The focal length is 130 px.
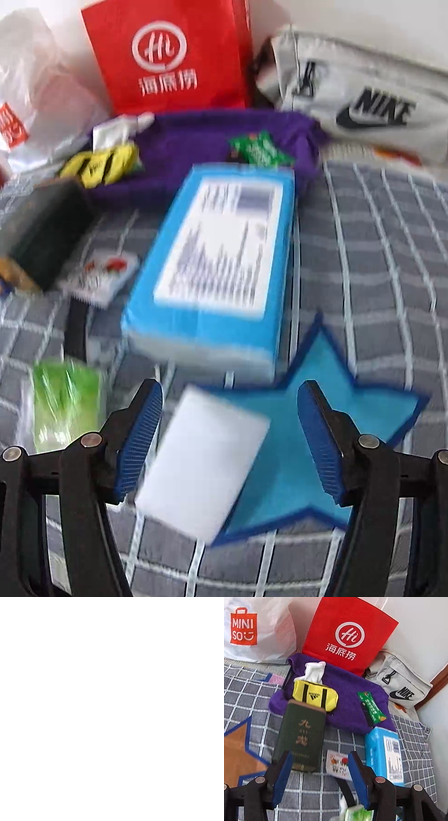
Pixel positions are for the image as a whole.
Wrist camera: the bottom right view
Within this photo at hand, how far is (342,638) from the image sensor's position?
0.355 m

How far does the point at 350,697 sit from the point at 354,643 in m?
0.170

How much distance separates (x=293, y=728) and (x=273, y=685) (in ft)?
0.545

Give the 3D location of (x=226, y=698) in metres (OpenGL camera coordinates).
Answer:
(-0.252, 0.031, -0.233)

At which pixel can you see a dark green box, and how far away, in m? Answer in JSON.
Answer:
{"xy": [300, 736], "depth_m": 0.208}

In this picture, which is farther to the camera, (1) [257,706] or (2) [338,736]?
(2) [338,736]

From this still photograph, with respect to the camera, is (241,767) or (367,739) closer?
(241,767)

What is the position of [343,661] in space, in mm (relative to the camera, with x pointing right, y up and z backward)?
(26, 156, -419)

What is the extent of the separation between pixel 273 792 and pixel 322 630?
38.9cm

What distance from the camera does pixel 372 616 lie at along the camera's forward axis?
297 mm

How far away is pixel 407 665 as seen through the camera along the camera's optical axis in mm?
444

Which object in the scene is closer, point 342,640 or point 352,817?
point 352,817

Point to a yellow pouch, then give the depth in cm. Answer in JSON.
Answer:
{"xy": [315, 695], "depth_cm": 31.5}

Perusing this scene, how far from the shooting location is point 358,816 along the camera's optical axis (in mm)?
185

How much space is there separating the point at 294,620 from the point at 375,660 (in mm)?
331

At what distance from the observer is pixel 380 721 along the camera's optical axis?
0.406 m

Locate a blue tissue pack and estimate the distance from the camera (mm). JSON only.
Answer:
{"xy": [385, 754], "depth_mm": 278}

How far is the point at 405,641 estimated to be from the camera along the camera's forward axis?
474 mm

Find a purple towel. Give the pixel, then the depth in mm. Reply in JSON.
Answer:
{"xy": [348, 699], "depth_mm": 409}

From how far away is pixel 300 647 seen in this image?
1.364 ft

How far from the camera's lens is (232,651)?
276mm
